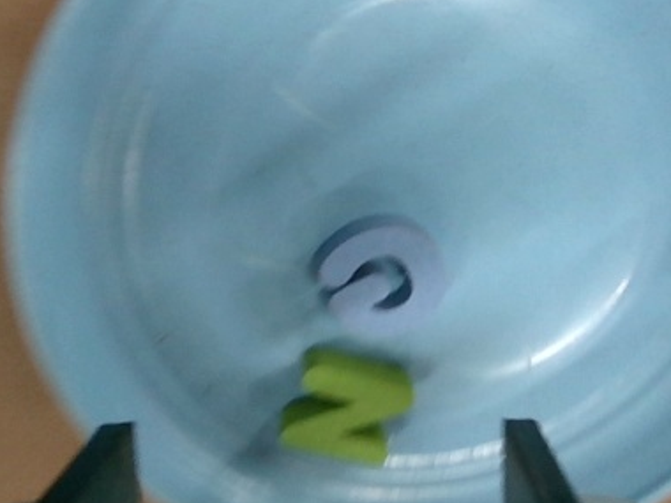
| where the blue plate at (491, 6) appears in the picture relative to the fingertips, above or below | above |
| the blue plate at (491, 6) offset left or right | 4 centimetres to the right |
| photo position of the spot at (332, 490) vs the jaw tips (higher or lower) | lower |
